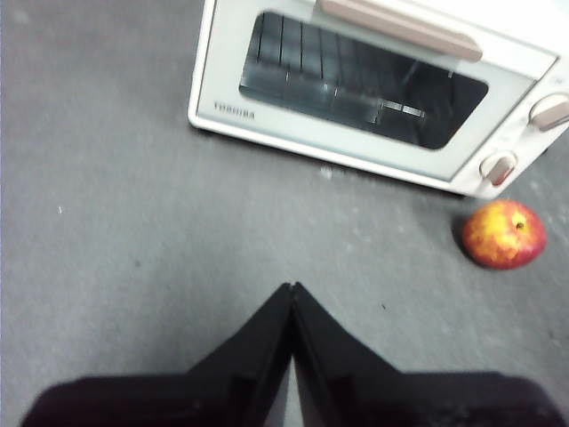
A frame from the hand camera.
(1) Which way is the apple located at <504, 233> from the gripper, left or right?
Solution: I'm going with right.
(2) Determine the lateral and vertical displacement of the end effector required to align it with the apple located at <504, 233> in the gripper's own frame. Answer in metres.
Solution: Shift 0.216 m right and 0.092 m down.
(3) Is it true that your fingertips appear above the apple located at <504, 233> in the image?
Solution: No.
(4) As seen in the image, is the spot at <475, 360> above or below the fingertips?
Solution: The spot at <475, 360> appears below the fingertips in the image.
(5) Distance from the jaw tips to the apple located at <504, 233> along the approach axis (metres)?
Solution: 0.275 m in the pointing direction.
